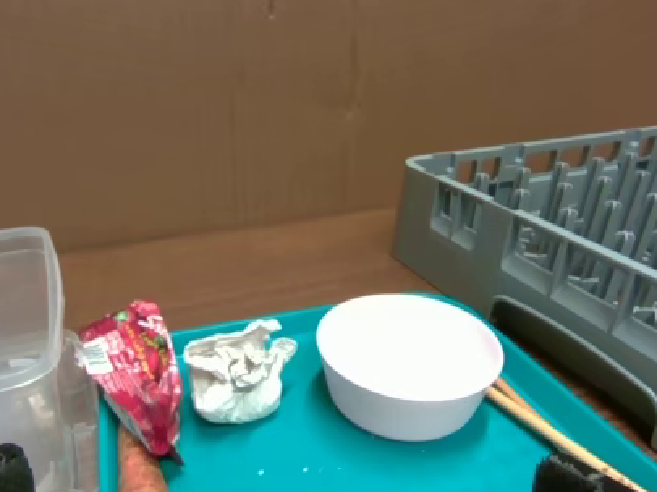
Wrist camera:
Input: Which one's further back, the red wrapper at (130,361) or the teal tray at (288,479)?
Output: The red wrapper.
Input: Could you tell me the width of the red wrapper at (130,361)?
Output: 1.9 in.
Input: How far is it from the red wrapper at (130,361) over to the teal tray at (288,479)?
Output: 5.3 in.
